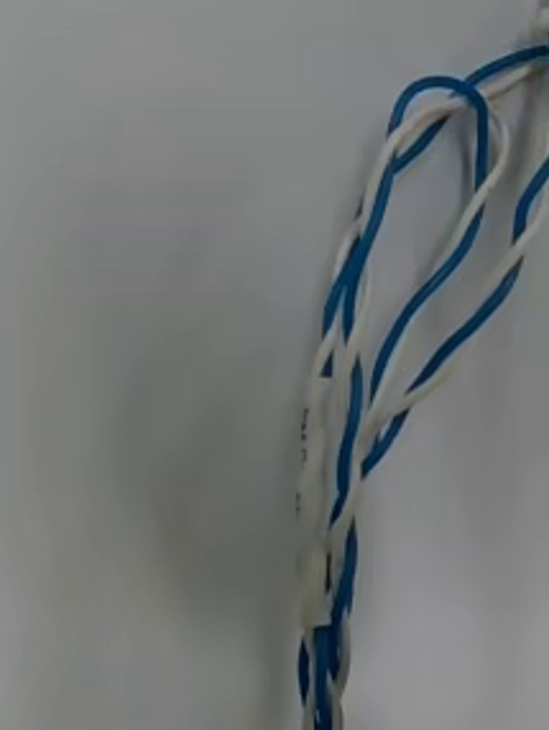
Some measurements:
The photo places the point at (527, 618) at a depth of 12.0 centimeters.
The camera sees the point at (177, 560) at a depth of 12.1 centimeters.
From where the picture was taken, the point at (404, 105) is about 10.2 centimeters away.
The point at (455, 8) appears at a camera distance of 9.8 centimeters.
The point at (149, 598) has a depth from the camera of 12.3 centimeters.
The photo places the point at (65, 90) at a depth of 10.4 centimeters.
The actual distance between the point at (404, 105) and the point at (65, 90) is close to 3.5 centimeters.
